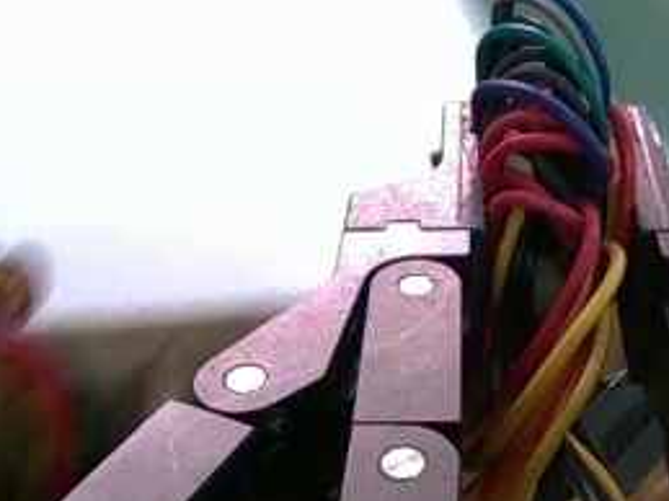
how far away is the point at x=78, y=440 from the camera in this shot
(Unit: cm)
44.6cm or so.
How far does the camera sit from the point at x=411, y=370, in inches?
The depth is 3.9in.
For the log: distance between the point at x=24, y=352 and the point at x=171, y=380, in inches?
Around 2.2in, point to point.
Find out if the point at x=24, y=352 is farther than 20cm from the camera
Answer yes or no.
Yes.
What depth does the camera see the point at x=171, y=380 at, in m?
About 0.442m from the camera.
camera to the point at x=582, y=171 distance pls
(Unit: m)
0.136m from the camera.
